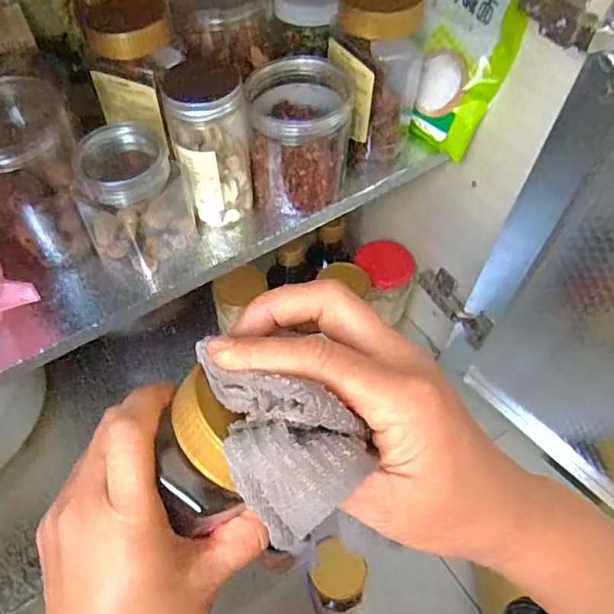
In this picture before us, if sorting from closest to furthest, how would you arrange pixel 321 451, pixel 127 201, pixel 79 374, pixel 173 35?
pixel 321 451
pixel 127 201
pixel 173 35
pixel 79 374

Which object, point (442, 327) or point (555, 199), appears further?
point (442, 327)

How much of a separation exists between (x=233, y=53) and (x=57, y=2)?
0.193 m

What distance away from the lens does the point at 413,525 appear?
0.211m

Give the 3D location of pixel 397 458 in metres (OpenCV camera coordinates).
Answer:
(0.033, 0.057, 0.207)

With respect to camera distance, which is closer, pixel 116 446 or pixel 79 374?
pixel 116 446

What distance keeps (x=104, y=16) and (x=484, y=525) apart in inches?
17.55

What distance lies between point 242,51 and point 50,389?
1.542 feet

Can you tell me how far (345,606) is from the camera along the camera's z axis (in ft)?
1.989

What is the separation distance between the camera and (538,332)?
90.2 cm

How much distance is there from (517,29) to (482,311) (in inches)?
11.11

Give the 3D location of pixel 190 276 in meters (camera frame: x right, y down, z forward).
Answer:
(-0.097, -0.025, 0.454)

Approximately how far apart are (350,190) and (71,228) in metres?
0.256

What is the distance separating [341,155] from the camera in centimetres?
47.3

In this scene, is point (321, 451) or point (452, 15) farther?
point (452, 15)

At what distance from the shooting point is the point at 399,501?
20.8cm

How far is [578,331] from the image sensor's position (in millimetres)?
874

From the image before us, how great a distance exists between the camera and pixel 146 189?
40.9 cm

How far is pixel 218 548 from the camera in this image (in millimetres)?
233

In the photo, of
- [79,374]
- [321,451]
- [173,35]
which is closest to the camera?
[321,451]

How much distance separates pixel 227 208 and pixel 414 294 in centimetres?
34.5

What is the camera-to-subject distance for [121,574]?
0.203 meters

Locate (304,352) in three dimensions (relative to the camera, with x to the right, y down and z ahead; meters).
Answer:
(-0.001, 0.017, 0.209)
